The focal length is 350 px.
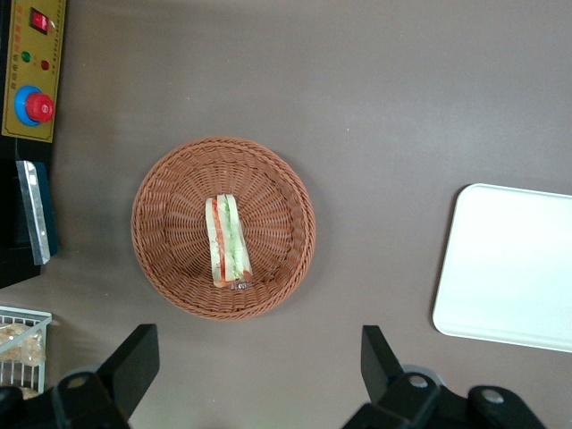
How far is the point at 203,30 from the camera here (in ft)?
1.820

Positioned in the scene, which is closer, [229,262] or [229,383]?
[229,262]

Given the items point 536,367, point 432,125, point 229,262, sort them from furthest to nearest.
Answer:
point 536,367 → point 432,125 → point 229,262

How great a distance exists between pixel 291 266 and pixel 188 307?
183mm

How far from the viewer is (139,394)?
5.13 inches

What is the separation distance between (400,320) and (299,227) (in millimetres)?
248

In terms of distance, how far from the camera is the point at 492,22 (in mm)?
535

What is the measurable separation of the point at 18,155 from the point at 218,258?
325 millimetres

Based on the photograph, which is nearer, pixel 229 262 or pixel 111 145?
pixel 229 262

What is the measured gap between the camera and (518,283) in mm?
589

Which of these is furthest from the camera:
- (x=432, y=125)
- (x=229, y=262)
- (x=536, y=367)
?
(x=536, y=367)

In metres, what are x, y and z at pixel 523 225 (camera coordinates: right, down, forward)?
(0.392, 0.011, 0.575)

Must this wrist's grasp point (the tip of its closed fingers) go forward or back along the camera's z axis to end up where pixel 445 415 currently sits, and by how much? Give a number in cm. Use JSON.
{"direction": "back", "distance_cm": 6.6}

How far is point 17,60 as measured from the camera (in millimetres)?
475

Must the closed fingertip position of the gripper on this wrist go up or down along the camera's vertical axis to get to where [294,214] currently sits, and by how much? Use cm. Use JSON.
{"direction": "up", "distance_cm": 5.9}

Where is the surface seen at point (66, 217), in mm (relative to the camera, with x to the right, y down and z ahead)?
(-391, -3, 607)

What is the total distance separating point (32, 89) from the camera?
50.3 cm

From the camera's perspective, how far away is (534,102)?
0.549 metres

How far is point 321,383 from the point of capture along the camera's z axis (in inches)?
24.88

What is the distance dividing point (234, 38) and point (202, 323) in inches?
19.19

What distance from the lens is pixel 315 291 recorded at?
0.608 meters

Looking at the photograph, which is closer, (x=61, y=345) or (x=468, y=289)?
(x=468, y=289)

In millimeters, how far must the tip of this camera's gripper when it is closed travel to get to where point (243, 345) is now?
502

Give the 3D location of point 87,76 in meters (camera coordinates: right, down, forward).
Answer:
(-0.334, -0.237, 0.572)

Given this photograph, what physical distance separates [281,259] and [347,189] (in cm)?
16.2

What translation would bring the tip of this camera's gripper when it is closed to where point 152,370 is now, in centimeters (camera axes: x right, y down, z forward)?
(-4.4, 1.0, -2.1)

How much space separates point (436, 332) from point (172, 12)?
0.696 metres
